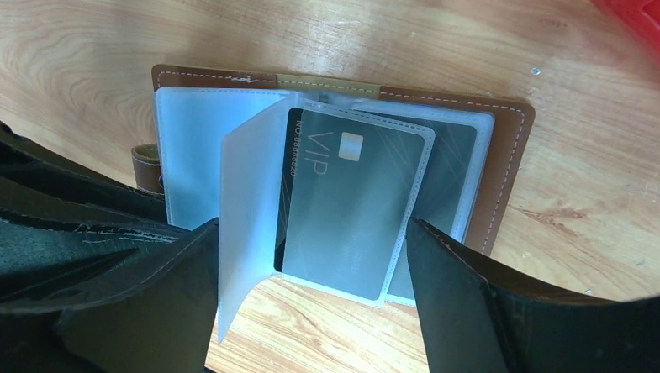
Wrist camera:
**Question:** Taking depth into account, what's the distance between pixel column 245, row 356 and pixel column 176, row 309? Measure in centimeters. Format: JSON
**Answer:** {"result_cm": 16.5}

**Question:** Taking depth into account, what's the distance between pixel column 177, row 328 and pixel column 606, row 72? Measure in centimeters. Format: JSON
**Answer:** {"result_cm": 16.0}

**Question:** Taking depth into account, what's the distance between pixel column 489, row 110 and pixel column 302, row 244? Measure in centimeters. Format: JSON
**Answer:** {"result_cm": 9.5}

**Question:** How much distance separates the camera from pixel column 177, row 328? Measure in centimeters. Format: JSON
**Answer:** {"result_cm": 9.5}

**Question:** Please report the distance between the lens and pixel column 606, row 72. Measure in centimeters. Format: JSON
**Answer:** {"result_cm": 12.6}

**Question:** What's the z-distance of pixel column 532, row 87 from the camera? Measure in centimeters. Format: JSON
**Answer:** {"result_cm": 13.4}

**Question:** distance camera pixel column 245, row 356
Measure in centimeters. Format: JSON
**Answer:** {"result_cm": 23.8}

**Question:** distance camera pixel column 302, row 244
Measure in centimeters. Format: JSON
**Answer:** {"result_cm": 16.3}

